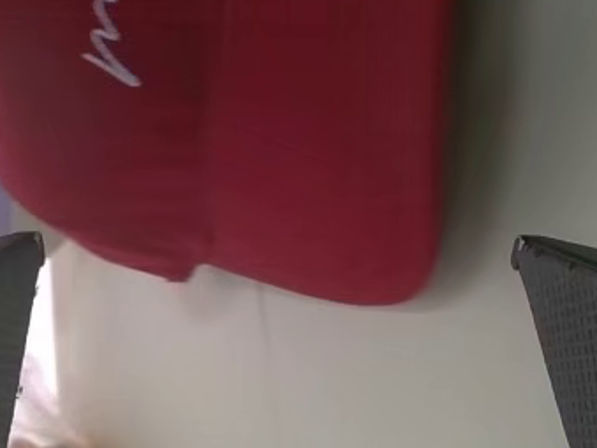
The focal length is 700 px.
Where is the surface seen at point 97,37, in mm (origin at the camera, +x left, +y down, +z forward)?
(61, -57, 205)

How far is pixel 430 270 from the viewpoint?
17.2 centimetres

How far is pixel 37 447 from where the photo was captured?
0.44 m

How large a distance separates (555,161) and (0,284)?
0.357 ft

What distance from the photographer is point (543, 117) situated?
0.15m

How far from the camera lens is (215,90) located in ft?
0.66

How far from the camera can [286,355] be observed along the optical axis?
0.785 feet

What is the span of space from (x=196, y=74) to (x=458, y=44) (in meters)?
0.08

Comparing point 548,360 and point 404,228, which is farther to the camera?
point 404,228

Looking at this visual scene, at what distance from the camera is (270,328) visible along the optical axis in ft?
0.81

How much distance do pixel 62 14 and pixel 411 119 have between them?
0.11 m

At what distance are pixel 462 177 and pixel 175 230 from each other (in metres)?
0.11

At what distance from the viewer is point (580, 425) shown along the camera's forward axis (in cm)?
9.1

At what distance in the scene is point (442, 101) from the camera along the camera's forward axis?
0.16 meters

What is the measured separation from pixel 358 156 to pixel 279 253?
0.05 m

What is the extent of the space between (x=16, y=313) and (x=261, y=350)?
0.17 metres

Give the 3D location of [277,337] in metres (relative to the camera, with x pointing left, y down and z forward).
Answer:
(0.008, 0.040, 0.245)

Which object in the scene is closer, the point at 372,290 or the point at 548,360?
the point at 548,360

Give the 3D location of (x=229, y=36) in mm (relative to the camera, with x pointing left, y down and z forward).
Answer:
(20, -54, 196)

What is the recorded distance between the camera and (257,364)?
25.6cm
